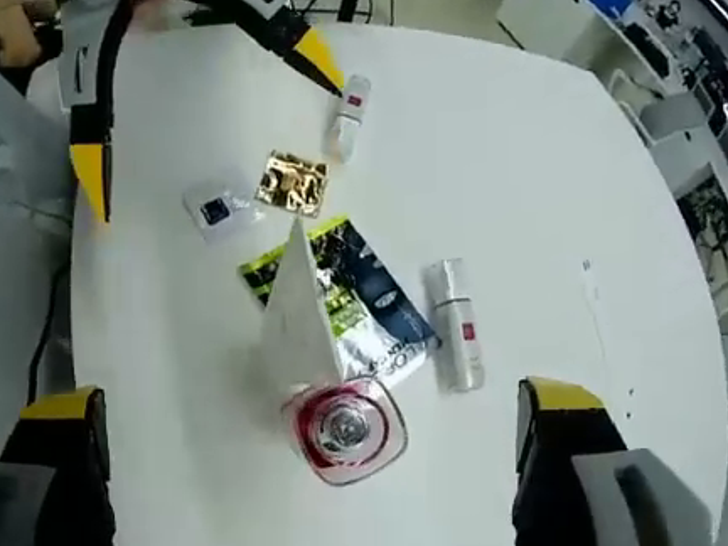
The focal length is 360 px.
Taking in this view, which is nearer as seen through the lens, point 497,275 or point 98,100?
point 98,100

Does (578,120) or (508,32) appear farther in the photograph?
(508,32)

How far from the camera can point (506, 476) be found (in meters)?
0.298

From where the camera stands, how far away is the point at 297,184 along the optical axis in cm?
34.1

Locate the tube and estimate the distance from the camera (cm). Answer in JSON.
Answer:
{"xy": [459, 331], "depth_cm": 30.6}

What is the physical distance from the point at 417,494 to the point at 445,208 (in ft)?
0.965

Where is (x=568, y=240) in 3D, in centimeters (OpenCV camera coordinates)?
(28.7, -3.7, 43.7)

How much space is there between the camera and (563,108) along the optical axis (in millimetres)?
586

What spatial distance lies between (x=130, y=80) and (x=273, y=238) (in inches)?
11.71

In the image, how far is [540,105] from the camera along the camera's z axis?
0.554 meters

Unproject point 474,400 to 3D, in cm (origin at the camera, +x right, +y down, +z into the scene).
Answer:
(10.8, 12.3, 31.7)

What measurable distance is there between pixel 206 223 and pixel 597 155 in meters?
0.682

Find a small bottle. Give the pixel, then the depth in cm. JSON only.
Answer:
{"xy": [353, 115], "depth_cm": 36.3}

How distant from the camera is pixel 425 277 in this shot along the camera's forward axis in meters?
0.348

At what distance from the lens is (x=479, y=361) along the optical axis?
0.301 metres

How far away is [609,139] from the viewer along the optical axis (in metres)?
0.614

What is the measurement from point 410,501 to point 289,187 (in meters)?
0.318

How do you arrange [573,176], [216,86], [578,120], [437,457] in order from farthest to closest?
[578,120] > [573,176] > [216,86] > [437,457]

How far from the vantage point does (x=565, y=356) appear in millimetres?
366
